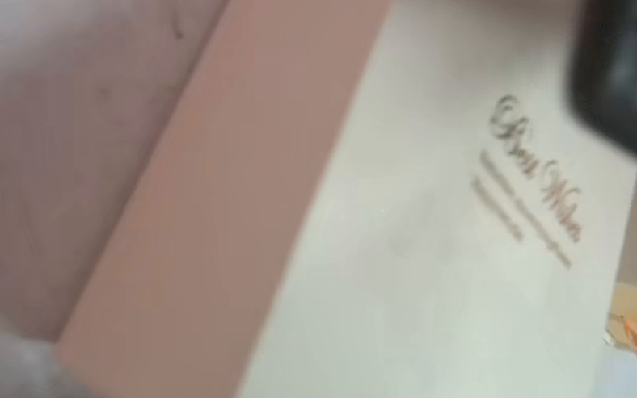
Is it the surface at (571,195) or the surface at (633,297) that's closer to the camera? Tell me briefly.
Closer: the surface at (571,195)
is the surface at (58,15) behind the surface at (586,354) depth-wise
nope
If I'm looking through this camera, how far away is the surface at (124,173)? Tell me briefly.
Depth: 7.7 centimetres.
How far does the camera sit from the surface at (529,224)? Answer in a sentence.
The depth is 8.4 centimetres.
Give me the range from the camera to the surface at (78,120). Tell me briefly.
Roughly 7.2 centimetres from the viewpoint.
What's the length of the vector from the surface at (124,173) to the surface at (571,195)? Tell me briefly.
Roughly 7.3 centimetres in a straight line.
